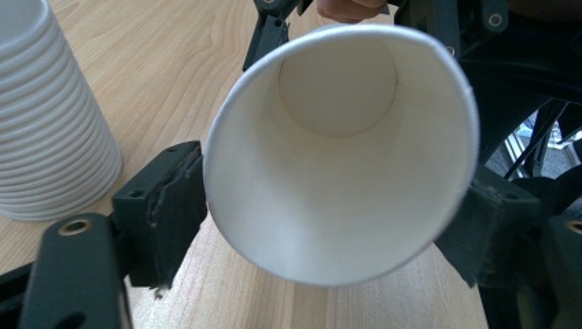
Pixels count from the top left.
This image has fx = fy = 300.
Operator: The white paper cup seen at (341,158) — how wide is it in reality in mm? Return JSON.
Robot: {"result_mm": 64}
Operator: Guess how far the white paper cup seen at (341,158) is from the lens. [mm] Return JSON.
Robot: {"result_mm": 120}
